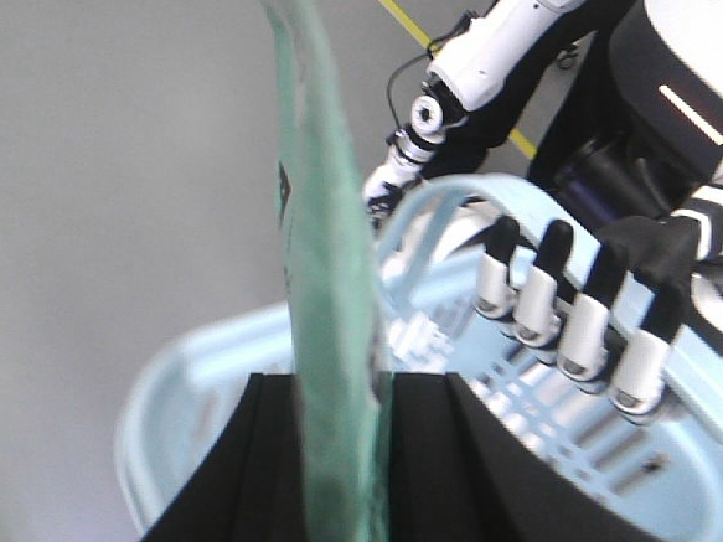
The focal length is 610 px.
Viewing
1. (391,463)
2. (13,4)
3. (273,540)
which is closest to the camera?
(273,540)

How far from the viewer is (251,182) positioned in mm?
1469

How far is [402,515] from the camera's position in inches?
3.36

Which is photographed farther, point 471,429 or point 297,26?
point 297,26

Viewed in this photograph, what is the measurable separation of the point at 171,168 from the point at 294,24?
54.02 inches

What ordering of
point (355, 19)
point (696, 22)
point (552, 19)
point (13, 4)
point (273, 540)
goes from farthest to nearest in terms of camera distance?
point (355, 19)
point (13, 4)
point (552, 19)
point (696, 22)
point (273, 540)

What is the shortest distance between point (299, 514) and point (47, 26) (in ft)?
5.816

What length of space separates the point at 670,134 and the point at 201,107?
123.3cm

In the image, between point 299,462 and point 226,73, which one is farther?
point 226,73

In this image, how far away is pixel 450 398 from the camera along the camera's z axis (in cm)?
10.7

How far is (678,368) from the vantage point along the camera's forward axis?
1.065 feet

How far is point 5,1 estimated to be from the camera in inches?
60.10

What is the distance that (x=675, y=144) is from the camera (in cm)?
59.3

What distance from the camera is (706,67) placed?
1.799 feet

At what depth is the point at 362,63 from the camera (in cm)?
193.3

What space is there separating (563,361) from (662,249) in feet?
0.275

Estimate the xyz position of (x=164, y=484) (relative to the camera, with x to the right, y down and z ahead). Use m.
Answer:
(-0.080, 0.087, 0.252)

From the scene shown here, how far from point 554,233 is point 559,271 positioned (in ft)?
0.065

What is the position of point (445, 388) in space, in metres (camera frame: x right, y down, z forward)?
(0.015, 0.021, 0.110)

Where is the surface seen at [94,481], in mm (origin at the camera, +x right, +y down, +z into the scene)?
(-426, 337, 986)

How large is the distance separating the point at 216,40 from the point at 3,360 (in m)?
1.089

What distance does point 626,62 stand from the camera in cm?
61.8

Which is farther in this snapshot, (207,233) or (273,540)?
(207,233)
